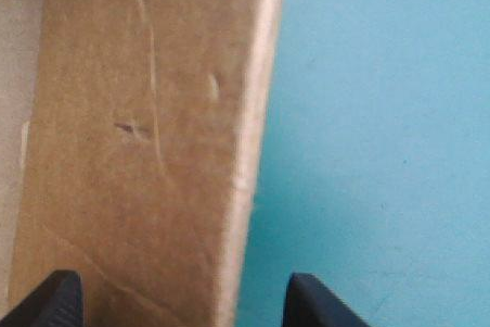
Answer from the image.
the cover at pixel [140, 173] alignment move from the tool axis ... left 0.009 m, up 0.033 m
